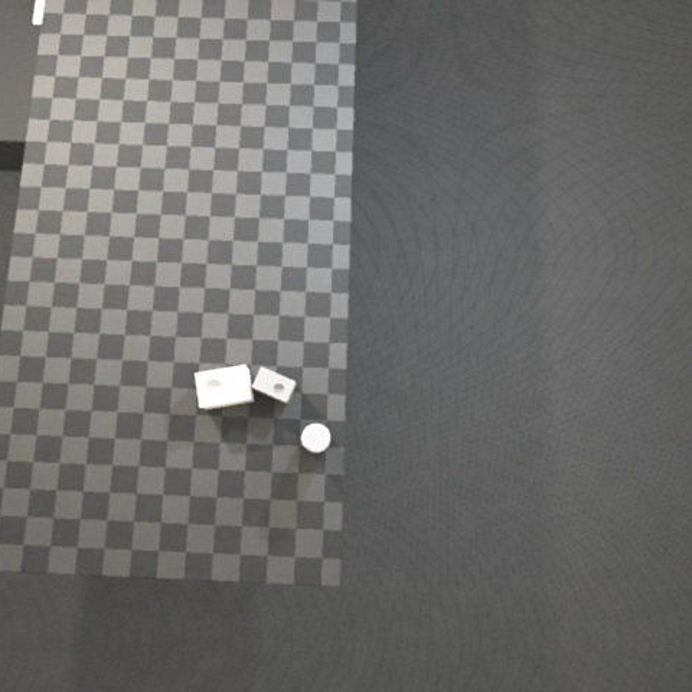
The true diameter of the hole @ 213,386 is 35 millimetres.
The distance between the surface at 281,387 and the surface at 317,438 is 147 millimetres.
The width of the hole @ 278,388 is 23 millimetres.
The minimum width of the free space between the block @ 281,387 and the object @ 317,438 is 67 millimetres.
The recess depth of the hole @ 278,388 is 10 millimetres.
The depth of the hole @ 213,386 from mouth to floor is 14 millimetres.
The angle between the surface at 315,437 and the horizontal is 0 degrees.
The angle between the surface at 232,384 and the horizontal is 0 degrees.
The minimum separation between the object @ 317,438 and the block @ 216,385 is 128 millimetres.
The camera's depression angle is 80 degrees.
